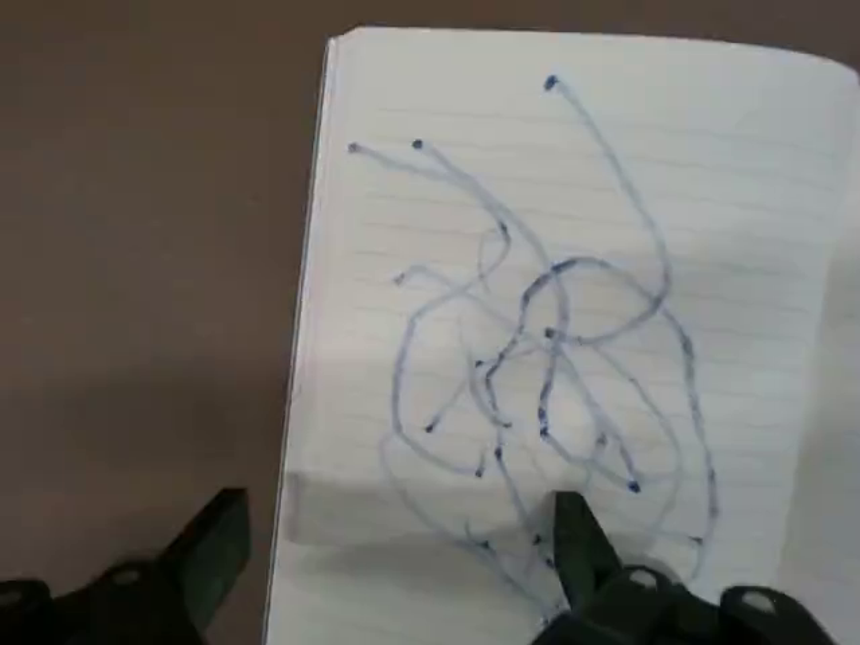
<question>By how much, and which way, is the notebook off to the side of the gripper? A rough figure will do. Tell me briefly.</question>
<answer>5 centimeters right or so.</answer>
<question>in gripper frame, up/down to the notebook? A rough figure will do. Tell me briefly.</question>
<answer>You need 8 centimeters up.</answer>
